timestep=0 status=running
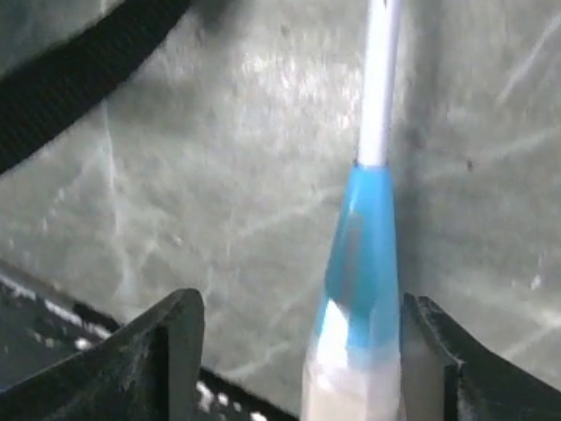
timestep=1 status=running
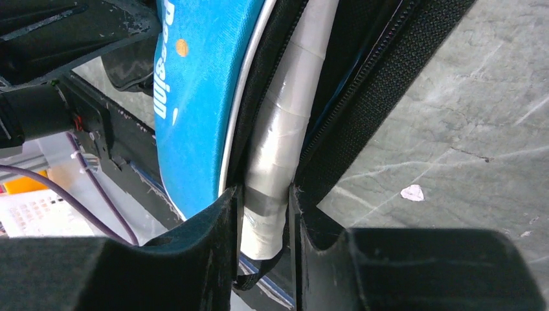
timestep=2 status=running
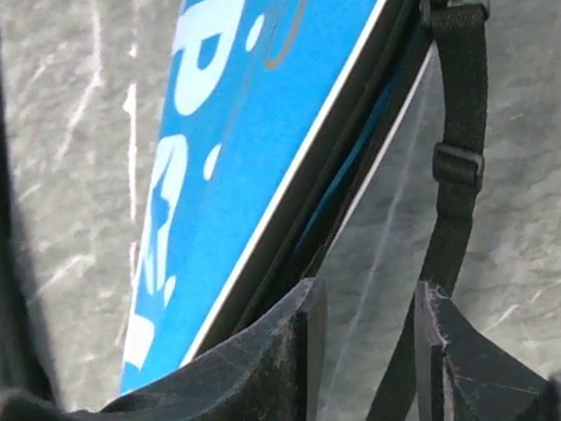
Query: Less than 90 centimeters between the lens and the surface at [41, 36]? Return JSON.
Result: {"value": true}
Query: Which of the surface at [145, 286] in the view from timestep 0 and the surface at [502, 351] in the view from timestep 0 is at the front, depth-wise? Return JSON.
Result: {"value": "surface at [502, 351] in the view from timestep 0"}
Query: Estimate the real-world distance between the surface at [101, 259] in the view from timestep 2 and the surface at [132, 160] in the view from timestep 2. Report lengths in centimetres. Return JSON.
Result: {"value_cm": 7.2}
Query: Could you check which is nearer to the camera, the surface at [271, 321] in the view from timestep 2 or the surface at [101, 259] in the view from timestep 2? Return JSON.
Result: {"value": "surface at [271, 321] in the view from timestep 2"}
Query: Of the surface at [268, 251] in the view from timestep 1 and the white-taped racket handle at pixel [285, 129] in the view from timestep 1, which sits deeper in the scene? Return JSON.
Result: {"value": "surface at [268, 251] in the view from timestep 1"}
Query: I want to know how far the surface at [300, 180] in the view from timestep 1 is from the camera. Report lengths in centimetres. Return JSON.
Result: {"value_cm": 16.5}
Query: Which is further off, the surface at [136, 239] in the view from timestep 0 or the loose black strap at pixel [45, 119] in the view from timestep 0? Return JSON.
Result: {"value": "surface at [136, 239] in the view from timestep 0"}
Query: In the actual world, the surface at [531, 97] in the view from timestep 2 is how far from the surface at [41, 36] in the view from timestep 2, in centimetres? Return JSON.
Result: {"value_cm": 37.7}
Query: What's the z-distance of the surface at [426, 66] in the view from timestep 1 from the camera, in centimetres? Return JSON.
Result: {"value_cm": 11.2}
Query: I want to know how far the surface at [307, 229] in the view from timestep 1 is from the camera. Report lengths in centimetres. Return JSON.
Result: {"value_cm": 8.2}
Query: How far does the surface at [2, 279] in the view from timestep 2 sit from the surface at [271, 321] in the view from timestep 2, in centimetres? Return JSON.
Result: {"value_cm": 40.4}
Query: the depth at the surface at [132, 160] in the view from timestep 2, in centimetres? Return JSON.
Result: {"value_cm": 44.6}
